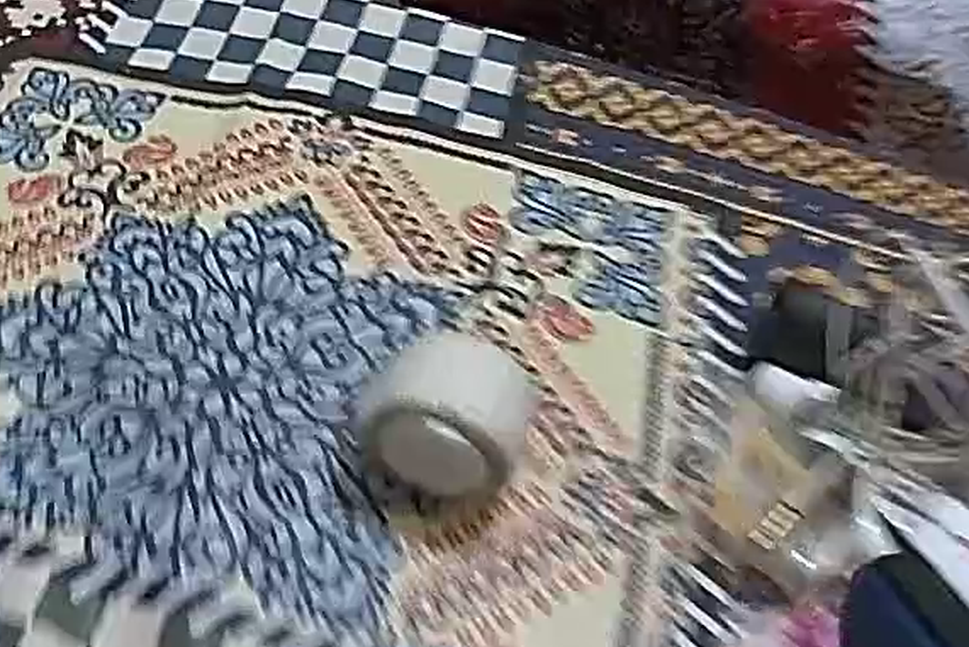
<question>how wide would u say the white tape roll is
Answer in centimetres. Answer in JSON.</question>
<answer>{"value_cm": 3.7}</answer>
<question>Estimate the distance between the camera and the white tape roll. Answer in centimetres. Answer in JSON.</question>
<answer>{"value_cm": 22.6}</answer>
